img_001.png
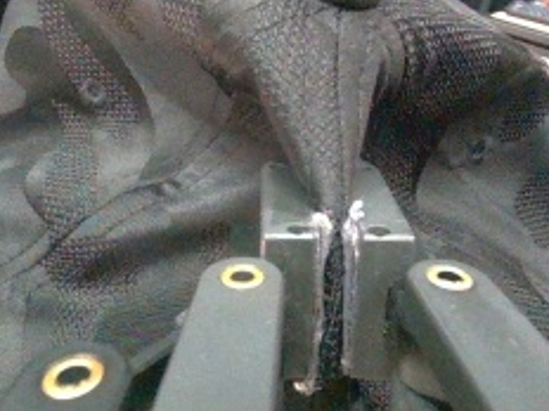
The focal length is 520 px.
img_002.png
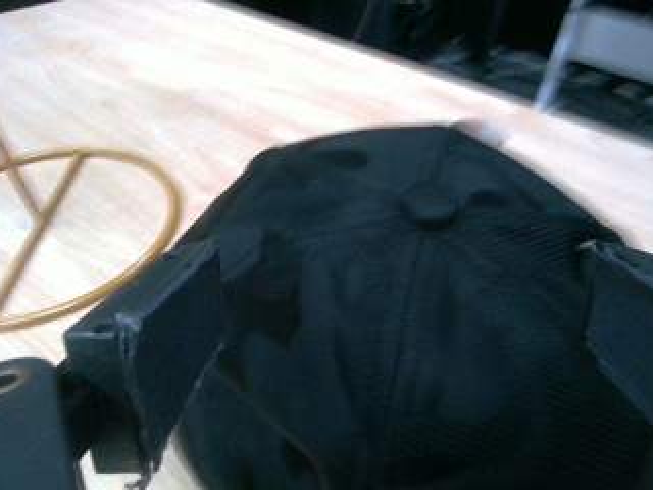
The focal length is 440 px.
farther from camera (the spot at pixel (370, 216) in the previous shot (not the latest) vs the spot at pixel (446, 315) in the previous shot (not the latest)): The spot at pixel (370, 216) in the previous shot (not the latest)
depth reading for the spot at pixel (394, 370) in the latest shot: 0.11 m
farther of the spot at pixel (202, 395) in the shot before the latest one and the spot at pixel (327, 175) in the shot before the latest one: The spot at pixel (327, 175) in the shot before the latest one
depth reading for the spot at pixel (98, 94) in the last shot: 0.41 m
